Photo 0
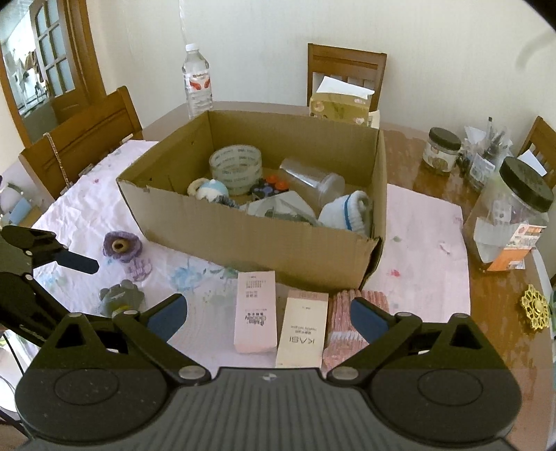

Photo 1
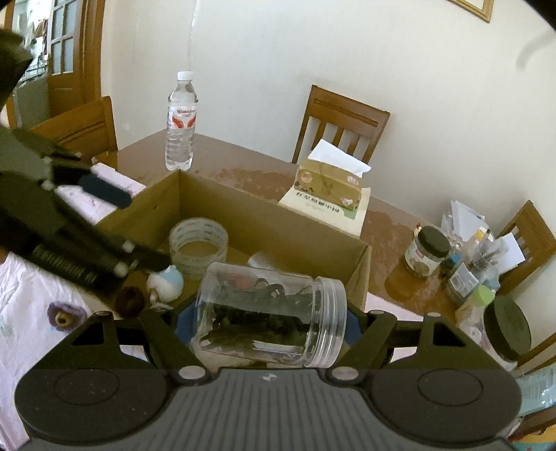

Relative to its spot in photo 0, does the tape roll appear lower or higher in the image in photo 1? Lower.
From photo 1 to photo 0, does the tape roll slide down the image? No.
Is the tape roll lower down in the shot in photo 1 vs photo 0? Yes.
